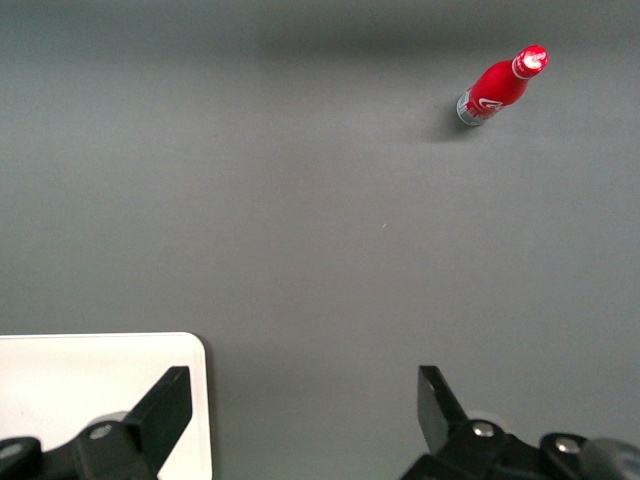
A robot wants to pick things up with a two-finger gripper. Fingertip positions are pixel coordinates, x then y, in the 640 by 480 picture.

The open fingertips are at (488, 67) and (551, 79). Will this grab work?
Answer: Yes

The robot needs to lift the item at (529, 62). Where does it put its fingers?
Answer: [[518, 101], [520, 35]]

